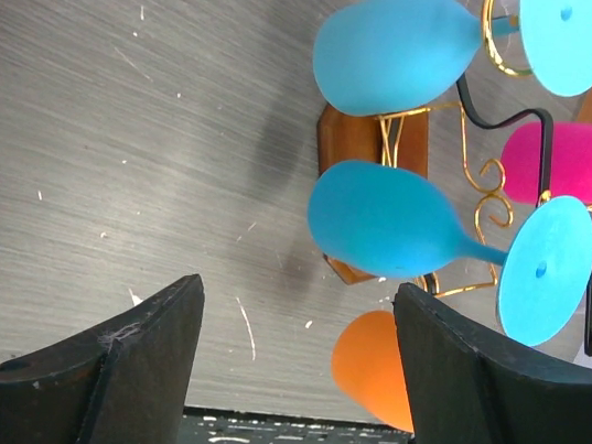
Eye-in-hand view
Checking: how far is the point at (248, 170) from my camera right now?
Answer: 416 mm.
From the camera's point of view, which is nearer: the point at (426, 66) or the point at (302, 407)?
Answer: The point at (426, 66).
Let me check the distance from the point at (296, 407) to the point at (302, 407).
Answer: 9 mm.
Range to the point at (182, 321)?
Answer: 123 mm.
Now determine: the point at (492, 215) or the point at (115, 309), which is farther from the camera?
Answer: The point at (492, 215).
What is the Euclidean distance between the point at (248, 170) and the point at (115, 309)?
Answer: 177 mm.
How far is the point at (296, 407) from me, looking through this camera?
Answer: 505 mm.
